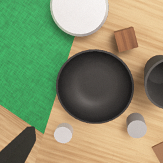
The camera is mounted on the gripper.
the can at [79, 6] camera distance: 347 mm
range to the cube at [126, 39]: 356 mm
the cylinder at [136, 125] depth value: 393 mm
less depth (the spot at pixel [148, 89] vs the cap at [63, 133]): the spot at pixel [148, 89]
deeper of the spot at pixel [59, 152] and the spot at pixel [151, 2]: the spot at pixel [59, 152]
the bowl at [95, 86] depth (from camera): 410 mm
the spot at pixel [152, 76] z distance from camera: 393 mm
